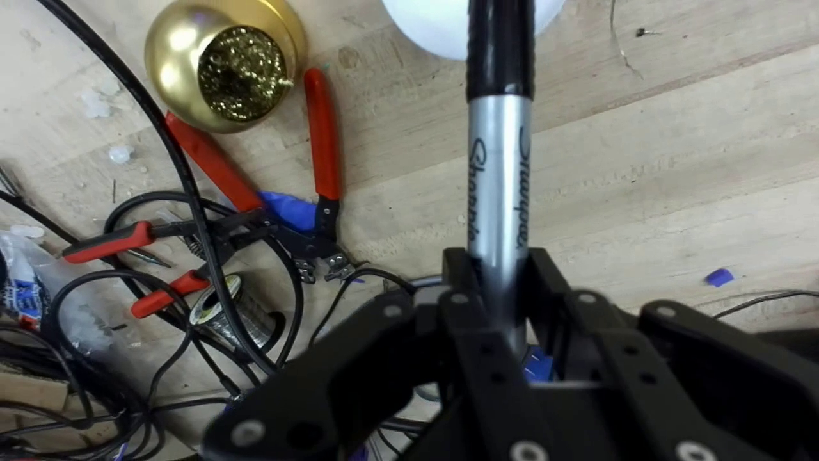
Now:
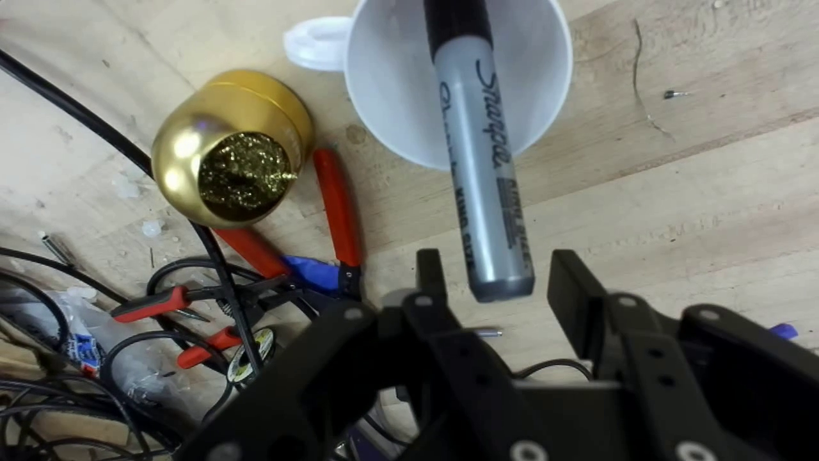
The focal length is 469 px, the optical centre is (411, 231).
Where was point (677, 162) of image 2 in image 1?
[643, 102]
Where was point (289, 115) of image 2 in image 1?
[286, 25]
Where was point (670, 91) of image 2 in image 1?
[642, 29]
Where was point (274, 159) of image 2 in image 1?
[272, 62]
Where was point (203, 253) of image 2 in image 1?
[173, 186]
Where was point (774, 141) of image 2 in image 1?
[725, 84]
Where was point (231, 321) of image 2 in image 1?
[196, 264]
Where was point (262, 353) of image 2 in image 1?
[230, 294]
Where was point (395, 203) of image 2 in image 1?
[379, 135]
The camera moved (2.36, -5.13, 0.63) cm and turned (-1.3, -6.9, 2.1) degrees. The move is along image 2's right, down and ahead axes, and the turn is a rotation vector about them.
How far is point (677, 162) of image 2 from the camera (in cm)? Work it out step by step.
Same point in image 1: (643, 102)
Lens distortion: small
With the camera's turn undone = (643, 102) rotated by (1.3, 6.9, -2.1) degrees = (714, 71)
Shift in y = 71 - 162 = -91 px
Pixels from centre = 71 - 231 = -160 px
Depth = (focal length * move down - pixels from centre * move ahead) / shift = (469 * (-5.13) - (-160) * 0.63) / (-91) = (-2405.97 - (-100.8)) / (-91) = -2305.17 / (-91) = 25.3 cm
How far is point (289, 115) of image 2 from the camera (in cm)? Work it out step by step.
Same point in image 1: (286, 25)
Lens distortion: small
With the camera's turn undone = (286, 25) rotated by (1.3, 6.9, -2.1) degrees = (336, 21)
Shift in y = 21 - 115 = -94 px
Pixels from centre = 21 - 231 = -210 px
Depth = (focal length * move down - pixels from centre * move ahead) / shift = (469 * (-5.13) - (-210) * 0.63) / (-94) = (-2405.97 - (-132.3)) / (-94) = -2273.67 / (-94) = 24.2 cm
